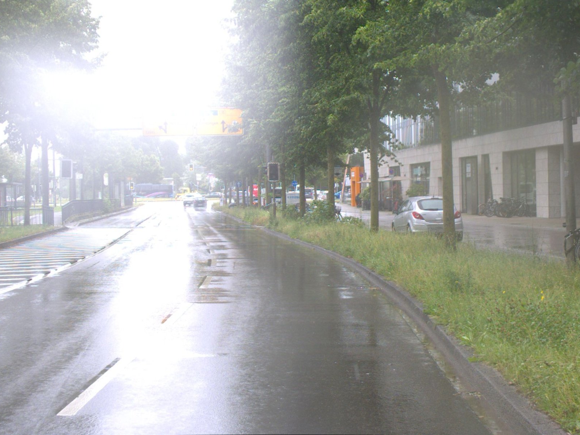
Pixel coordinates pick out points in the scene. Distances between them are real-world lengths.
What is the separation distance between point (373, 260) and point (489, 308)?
11898mm

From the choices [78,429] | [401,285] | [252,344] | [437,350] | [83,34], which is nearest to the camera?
[78,429]

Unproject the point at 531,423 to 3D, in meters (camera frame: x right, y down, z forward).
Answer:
(1.60, 1.36, 8.26)

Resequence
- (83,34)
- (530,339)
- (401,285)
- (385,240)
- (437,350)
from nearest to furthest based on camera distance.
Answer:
(530,339)
(437,350)
(401,285)
(385,240)
(83,34)

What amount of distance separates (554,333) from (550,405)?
2.67m

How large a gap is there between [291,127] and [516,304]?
4362cm

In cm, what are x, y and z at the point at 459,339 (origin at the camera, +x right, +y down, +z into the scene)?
(170, 121, 1244)

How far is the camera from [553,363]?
32.0 ft

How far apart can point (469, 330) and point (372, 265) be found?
511 inches

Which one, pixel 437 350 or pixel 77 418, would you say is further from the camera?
pixel 437 350

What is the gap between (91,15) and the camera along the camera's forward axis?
1776 inches

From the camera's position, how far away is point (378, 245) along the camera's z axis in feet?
94.2

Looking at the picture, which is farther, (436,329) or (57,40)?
(57,40)

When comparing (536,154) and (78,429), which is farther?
(536,154)

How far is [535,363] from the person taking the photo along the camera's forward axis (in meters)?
9.66

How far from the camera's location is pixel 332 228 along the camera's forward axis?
39.4 metres

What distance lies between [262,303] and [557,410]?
234 feet

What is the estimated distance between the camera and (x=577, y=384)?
802 centimetres

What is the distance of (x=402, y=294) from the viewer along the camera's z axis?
1972 cm

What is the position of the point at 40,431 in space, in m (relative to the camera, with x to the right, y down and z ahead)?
(-1.68, 1.43, 8.36)

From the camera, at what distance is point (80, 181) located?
7349cm

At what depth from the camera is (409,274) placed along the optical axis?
789 inches

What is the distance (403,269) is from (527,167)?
49938mm
